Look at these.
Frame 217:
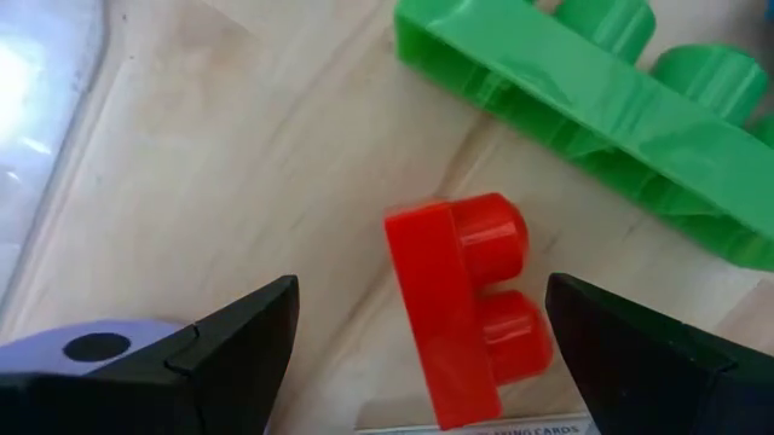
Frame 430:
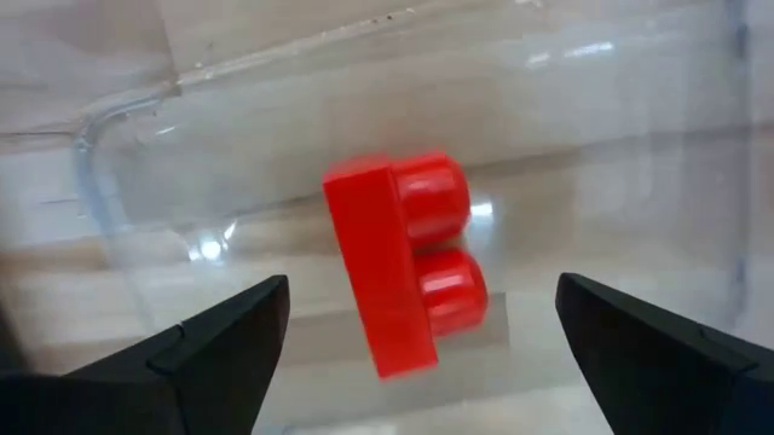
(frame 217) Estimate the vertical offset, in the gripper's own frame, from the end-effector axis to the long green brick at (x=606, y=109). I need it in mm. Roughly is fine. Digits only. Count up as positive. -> +49
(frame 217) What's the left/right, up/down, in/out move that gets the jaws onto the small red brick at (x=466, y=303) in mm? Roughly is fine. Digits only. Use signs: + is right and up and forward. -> [+11, -2, -4]
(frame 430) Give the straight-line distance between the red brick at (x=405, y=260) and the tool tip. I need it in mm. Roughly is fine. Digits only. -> 12
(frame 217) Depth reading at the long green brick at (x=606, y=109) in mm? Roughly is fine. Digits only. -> 94
